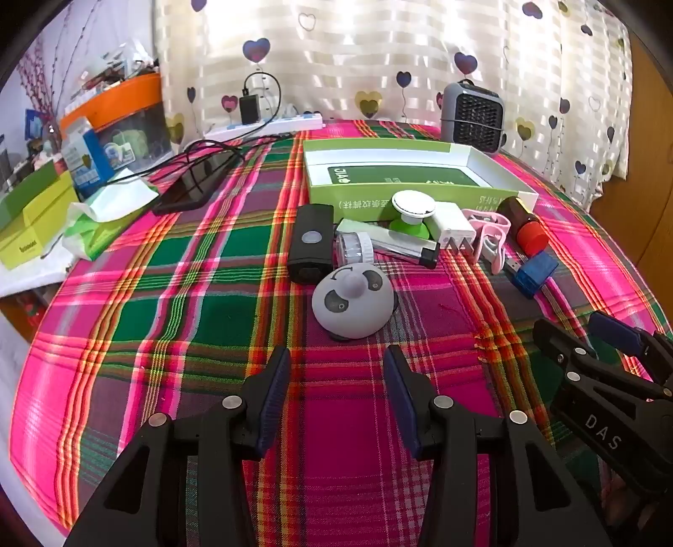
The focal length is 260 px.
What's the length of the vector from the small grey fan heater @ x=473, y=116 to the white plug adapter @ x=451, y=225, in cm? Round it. 30 centimeters
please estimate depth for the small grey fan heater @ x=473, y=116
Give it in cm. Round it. 31 centimeters
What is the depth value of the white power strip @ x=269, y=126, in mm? 444 millimeters
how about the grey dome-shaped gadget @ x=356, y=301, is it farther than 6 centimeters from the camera Yes
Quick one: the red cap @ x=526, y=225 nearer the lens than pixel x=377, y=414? No
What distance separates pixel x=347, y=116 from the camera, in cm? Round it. 54 centimeters
